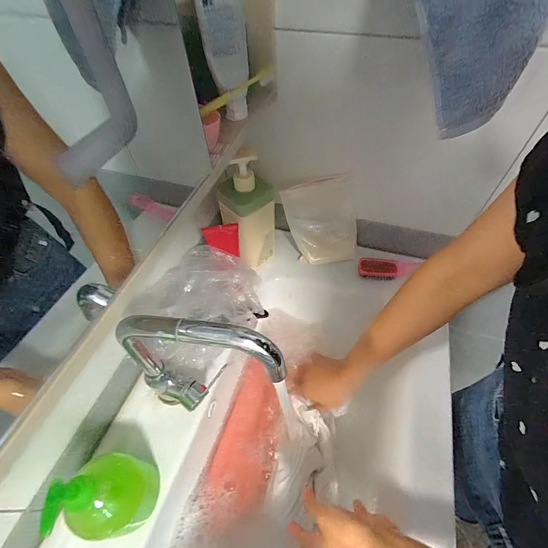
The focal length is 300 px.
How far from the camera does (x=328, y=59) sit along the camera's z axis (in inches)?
13.49

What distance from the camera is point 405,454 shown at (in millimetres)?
441

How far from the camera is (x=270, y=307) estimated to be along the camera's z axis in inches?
24.43

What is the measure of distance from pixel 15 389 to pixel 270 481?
38.7cm

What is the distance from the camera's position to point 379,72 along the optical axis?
1.236 feet

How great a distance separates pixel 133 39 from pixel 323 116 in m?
0.305

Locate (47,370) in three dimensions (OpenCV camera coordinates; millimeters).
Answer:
(-397, 169, 528)

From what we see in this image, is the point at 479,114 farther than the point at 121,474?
No

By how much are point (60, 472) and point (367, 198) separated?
24.01 inches

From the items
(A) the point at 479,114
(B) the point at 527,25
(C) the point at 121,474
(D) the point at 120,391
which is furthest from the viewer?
(D) the point at 120,391

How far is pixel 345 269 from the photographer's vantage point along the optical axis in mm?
621

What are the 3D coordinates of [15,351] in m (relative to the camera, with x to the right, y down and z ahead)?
(-0.428, 0.128, 0.497)

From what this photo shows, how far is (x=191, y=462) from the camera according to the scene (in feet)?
1.600

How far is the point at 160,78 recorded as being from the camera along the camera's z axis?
517 millimetres

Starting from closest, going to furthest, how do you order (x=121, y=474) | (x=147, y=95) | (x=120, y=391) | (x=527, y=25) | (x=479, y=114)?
1. (x=527, y=25)
2. (x=479, y=114)
3. (x=121, y=474)
4. (x=120, y=391)
5. (x=147, y=95)

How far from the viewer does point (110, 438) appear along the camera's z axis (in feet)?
1.377

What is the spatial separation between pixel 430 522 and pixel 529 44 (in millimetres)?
531

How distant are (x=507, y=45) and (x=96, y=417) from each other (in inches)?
24.87

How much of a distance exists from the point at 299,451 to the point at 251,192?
1.394 ft

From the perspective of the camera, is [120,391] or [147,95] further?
[147,95]

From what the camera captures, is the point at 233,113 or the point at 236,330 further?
the point at 233,113

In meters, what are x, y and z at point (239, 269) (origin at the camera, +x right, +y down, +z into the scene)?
(-0.056, -0.008, 0.487)

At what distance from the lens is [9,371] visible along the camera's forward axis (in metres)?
0.425
